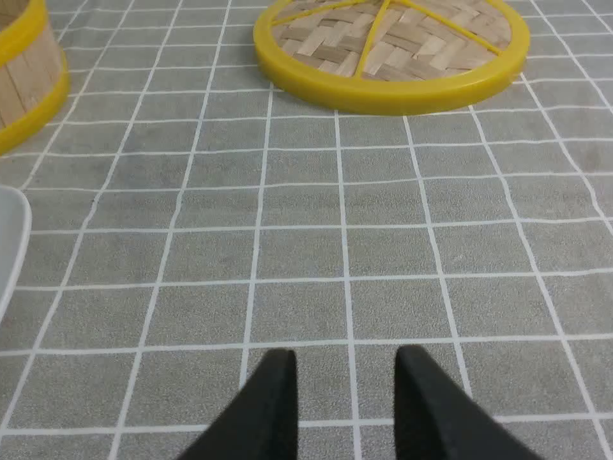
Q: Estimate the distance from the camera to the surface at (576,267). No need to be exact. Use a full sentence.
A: From the viewpoint of this photo, the surface at (576,267) is 26 cm away.
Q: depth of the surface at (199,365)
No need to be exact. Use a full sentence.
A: Looking through the camera, the surface at (199,365) is about 23 cm away.
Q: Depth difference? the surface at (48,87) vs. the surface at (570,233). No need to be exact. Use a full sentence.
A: The offset in depth of the surface at (48,87) relative to the surface at (570,233) is 9 cm.
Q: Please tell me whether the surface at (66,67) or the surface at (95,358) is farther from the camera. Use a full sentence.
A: Of the surface at (66,67) and the surface at (95,358), the more distant from the viewpoint is the surface at (66,67).
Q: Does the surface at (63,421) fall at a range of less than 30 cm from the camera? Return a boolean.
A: True
